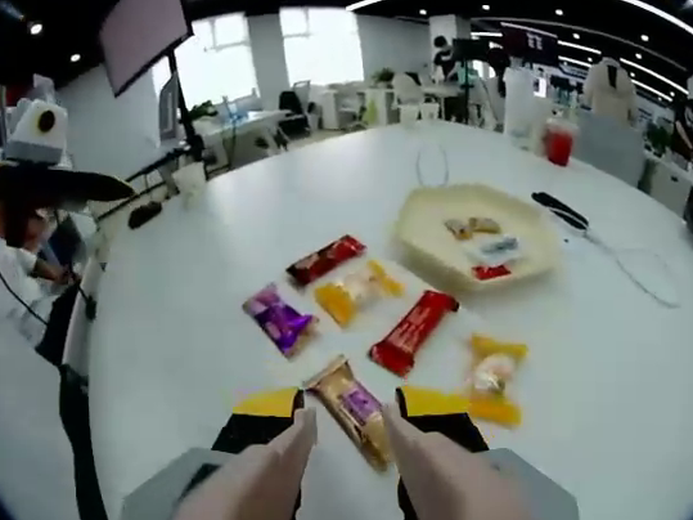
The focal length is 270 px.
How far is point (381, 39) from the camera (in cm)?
445.0
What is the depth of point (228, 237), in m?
0.38
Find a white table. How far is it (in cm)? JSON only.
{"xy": [192, 368], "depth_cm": 20.7}
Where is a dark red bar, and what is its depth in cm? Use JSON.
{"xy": [325, 259], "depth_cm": 29.5}
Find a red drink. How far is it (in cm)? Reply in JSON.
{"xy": [558, 140], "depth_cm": 50.7}
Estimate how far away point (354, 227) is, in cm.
36.5
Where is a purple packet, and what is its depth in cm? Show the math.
Position in the image: (278, 318)
Opposite edges: (263, 333), (290, 306)
Apparent span = √((290 - 263)² + (333 - 306)²) = 38 px
Actual span ≈ 3.4 cm
Distance from the camera = focal length × actual span / apparent span = 270 × 3.4 / 38 = 24.2 cm
